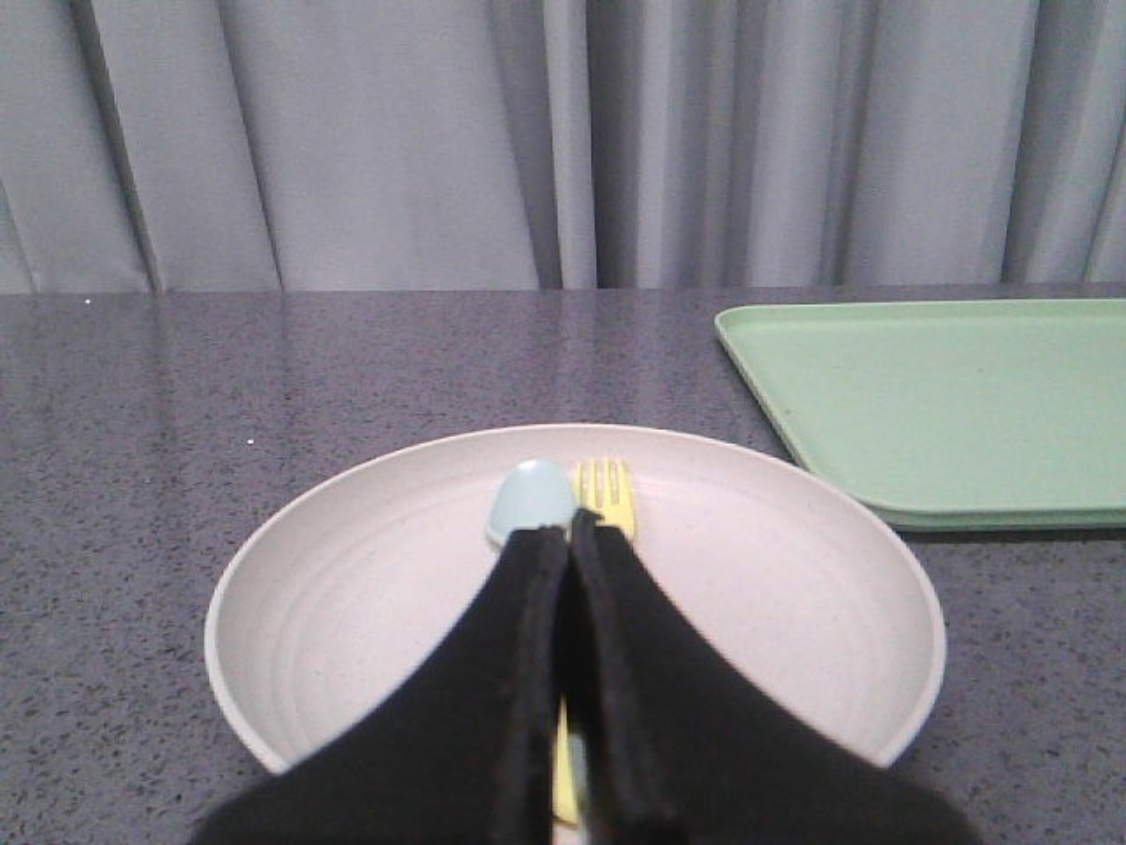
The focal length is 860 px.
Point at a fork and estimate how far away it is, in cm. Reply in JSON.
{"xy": [604, 484], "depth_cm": 33.2}
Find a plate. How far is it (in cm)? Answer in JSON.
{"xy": [349, 585], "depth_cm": 28.0}
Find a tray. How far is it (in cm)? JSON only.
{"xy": [959, 414], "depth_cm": 41.4}
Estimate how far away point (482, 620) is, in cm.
9.0
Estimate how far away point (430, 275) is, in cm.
65.6
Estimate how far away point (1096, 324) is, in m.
0.54
